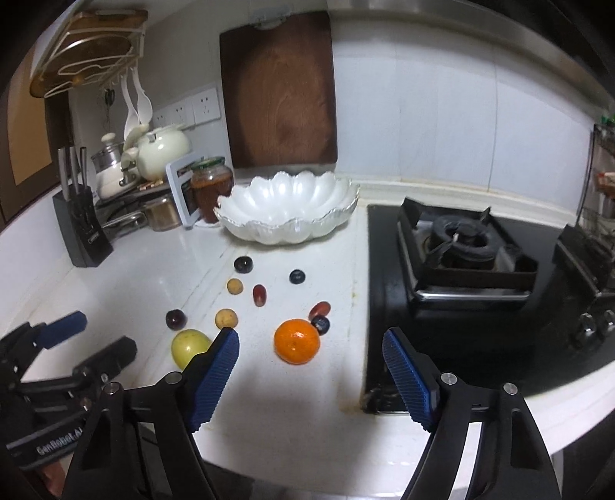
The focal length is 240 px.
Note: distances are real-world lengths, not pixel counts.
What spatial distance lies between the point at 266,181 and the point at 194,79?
1.225ft

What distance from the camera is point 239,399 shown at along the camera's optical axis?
0.638 ft

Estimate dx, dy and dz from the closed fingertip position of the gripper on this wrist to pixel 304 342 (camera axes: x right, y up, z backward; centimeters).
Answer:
(-0.7, -3.5, -8.1)

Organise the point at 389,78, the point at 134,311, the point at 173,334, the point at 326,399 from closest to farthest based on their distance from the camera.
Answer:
the point at 326,399, the point at 173,334, the point at 134,311, the point at 389,78

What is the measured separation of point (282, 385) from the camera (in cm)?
20.6

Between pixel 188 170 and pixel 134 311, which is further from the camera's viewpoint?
pixel 188 170

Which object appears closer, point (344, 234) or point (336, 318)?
point (336, 318)

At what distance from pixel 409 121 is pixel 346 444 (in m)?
0.578

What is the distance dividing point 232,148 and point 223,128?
0.239 feet

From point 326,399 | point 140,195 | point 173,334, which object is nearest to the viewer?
point 326,399

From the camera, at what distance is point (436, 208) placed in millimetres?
369

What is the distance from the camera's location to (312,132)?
1.531 ft

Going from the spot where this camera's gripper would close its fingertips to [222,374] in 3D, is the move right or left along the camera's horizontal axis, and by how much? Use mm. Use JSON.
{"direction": "left", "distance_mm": 38}

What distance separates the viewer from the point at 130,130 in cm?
42.9

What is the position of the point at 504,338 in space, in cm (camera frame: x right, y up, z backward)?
(23.0, -8.8, -20.1)

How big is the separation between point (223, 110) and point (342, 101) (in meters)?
0.300

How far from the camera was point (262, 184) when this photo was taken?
20.98 inches

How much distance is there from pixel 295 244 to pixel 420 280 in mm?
220

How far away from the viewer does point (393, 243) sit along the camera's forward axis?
381mm

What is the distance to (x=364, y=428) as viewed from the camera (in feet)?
0.538

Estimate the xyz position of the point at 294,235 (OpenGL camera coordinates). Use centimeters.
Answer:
(-2.5, 4.3, -35.8)

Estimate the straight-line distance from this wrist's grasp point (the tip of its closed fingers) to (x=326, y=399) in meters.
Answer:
0.108

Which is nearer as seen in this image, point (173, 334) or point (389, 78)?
point (173, 334)

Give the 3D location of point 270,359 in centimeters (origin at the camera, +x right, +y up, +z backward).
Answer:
(-4.2, -9.9, -23.2)

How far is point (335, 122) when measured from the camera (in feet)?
1.453

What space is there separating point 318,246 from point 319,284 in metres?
0.095

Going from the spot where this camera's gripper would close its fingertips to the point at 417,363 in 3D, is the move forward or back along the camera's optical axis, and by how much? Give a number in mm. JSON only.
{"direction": "back", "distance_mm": 51}
